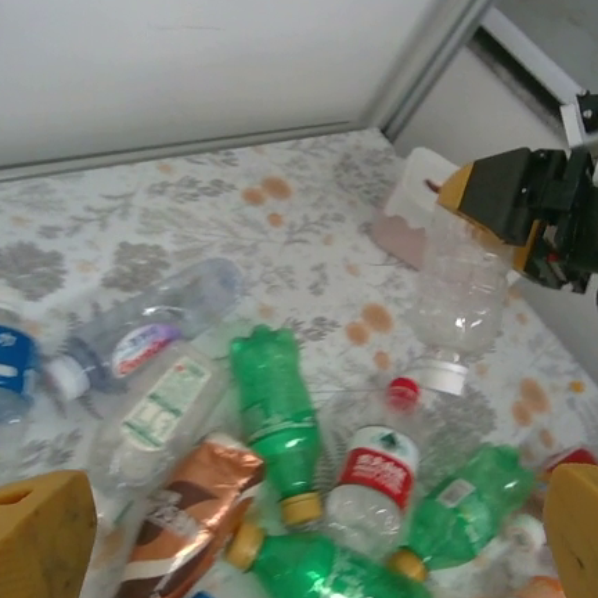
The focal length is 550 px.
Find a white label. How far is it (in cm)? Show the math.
Position in the image: (150, 424)
Opposite edges: (136, 445), (193, 358)
Apparent size = √((193 − 136)² + (445 − 358)²) = 104 px
Actual size ≈ 7.6 cm
Distance from the camera = focal length × actual size / apparent size = 550 × 7.6 / 104 = 40.2 cm
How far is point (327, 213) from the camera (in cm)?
68.1
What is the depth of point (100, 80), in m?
0.55
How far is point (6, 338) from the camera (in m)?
0.36
